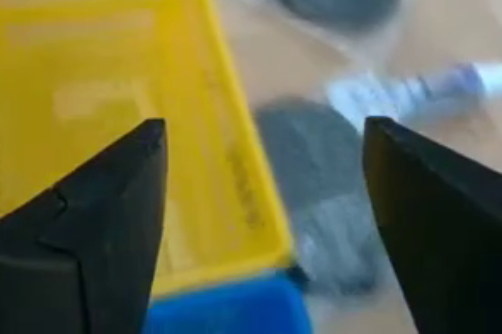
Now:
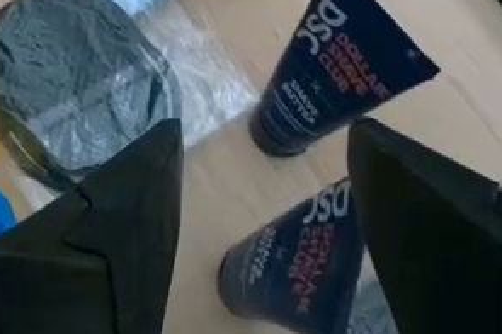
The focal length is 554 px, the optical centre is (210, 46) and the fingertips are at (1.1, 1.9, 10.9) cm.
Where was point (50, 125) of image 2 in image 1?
[296, 225]
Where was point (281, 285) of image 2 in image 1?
out of view
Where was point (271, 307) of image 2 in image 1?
out of view
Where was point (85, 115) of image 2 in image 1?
[327, 222]
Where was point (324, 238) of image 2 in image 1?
out of view
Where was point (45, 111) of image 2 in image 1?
[295, 211]
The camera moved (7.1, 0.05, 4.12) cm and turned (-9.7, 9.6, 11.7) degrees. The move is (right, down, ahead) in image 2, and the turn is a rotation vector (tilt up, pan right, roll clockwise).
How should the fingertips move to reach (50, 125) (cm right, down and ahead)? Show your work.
Match in image 1: (296, 225)
Lens distortion: small
Corrected for the turn = (296, 225) rotated by (9.7, -9.6, -11.7) degrees = (225, 114)
Disparity in x = 225 − 50 = 175 px
Pixels from centre = 225 − 210 = 15 px
Depth = (focal length × move right − pixels from centre × move ahead) / disparity = (554 × 7.1 − 15 × 4.12) / 175 = (3933.4 − 61.8) / 175 = 3871.6 / 175 = 22.1 cm
Right of the camera = (x − centre x) × depth / focal length = (50 − 210) × 22.1 / 554 = -6.4 cm
Down from the camera = (y − centre y) × depth / focal length = (125 − 46) × 22.1 / 554 = 3.2 cm
Offset = (right, down, depth) − fingertips = (-6.4, 3.2, 22.1) − (1.1, 1.9, 10.9) = (-7.5, 1.3, 11.2) cm
Is that point where the fingertips would close? no
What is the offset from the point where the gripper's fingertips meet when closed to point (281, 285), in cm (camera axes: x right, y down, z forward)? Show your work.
Match in image 1: out of view, so can't triangulate
Depth ≈ 15.4 cm
Right of the camera = (x − centre x) × depth / focal length = (281 − 210) × 15.4 / 554 = 2.0 cm
Down from the camera = (y − centre y) × depth / focal length = (285 − 46) × 15.4 / 554 = 6.6 cm
Offset = (right, down, depth) − fingertips = (2.0, 6.6, 15.4) − (1.1, 1.9, 10.9) = (0.9, 4.7, 4.5) cm
Is that point where the fingertips would close? no
